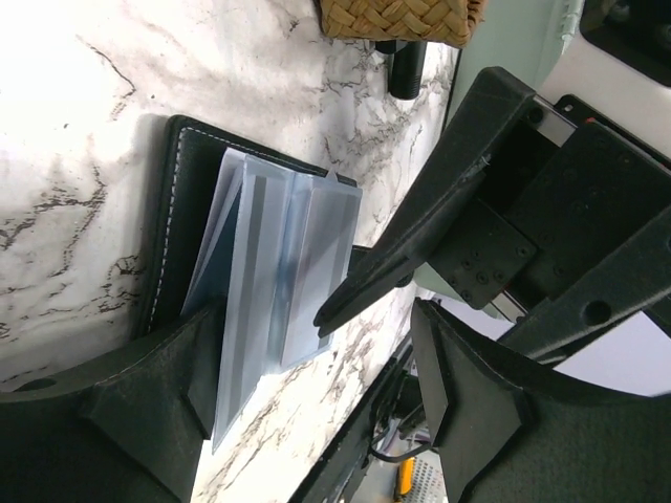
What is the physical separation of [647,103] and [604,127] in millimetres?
16

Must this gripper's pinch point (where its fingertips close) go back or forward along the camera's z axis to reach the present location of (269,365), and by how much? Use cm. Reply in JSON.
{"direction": "forward", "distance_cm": 3.9}

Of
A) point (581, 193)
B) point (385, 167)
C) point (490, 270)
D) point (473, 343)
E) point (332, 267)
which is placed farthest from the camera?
point (385, 167)

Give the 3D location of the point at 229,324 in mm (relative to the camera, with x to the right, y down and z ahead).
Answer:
(-37, 23, 137)

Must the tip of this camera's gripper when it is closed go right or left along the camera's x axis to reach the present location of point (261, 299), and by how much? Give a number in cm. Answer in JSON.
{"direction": "left", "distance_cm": 2.4}

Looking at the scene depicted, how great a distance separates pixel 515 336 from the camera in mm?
145

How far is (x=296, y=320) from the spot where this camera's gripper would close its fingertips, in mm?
48

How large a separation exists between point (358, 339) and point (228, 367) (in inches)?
8.96

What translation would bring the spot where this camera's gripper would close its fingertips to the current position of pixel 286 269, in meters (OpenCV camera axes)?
(-0.016, -0.013, 0.032)

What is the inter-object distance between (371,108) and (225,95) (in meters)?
0.144

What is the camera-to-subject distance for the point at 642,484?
41 mm

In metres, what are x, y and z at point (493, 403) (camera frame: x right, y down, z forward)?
(0.026, 0.025, 0.070)

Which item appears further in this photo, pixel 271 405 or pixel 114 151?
pixel 271 405

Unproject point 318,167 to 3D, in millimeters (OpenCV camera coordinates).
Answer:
(-10, -45, 207)

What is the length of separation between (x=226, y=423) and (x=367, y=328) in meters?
0.243

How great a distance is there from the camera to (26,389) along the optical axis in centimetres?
7.2

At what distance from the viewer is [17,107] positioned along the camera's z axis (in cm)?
8.2

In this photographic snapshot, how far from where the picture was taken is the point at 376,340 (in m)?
0.425

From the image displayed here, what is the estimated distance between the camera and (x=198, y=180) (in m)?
0.122

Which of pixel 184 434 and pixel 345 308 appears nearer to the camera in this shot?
pixel 184 434

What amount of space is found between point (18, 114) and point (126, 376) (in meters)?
0.057

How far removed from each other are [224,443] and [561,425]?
17.3 cm

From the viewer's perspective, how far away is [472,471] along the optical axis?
8.0 cm

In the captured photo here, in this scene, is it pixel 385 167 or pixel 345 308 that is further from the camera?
pixel 385 167

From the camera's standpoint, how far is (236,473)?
0.205 metres

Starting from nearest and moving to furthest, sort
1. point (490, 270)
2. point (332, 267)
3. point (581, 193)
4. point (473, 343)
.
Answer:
point (473, 343), point (581, 193), point (490, 270), point (332, 267)

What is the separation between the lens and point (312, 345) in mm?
218
